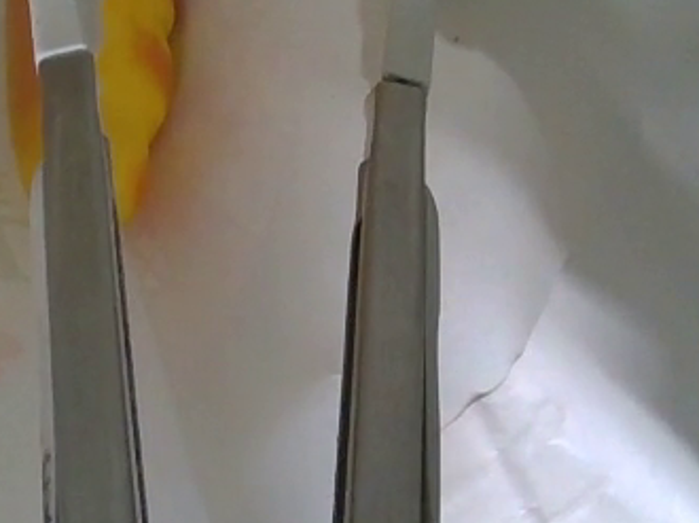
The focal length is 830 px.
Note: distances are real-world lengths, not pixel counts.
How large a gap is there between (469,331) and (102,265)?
11.8 centimetres

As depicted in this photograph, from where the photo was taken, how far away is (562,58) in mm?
176

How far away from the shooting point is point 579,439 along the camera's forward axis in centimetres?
18.7

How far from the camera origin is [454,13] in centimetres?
18.6

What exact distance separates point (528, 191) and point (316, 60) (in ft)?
0.205

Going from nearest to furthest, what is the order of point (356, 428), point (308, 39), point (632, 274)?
point (356, 428), point (632, 274), point (308, 39)

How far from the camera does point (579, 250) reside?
18.0 cm

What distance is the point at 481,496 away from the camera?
20.0 centimetres

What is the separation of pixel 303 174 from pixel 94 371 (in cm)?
13.8

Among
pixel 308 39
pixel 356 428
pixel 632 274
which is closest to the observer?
pixel 356 428

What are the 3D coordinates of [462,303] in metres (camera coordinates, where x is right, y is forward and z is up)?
(0.025, 0.195, -0.010)

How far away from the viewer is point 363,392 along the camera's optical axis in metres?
0.088

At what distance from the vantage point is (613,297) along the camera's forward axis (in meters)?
0.178

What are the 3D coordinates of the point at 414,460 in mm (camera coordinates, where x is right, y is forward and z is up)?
(6, 85, -20)

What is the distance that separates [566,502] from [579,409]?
23mm

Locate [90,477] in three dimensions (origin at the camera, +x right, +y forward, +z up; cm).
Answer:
(-2.6, 7.9, -2.1)

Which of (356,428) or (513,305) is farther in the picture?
(513,305)

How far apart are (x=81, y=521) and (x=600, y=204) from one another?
0.428ft

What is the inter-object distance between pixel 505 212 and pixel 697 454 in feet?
0.206

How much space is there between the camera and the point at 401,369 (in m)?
0.090

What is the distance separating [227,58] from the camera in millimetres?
226

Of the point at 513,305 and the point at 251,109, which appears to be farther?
the point at 251,109

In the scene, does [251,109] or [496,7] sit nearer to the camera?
[496,7]
